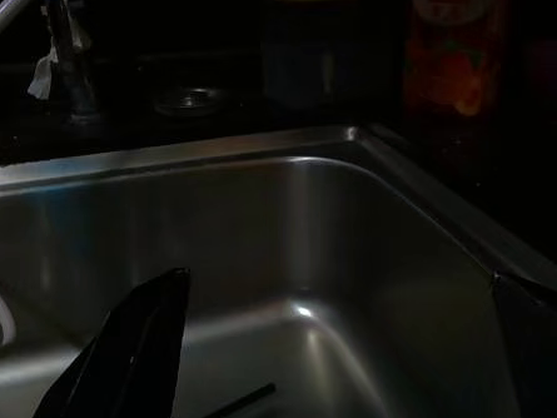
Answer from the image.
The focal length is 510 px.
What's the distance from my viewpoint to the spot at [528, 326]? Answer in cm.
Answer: approximately 9 cm
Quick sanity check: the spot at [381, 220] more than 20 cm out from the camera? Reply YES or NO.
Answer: YES
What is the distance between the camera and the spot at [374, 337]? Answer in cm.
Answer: approximately 47 cm
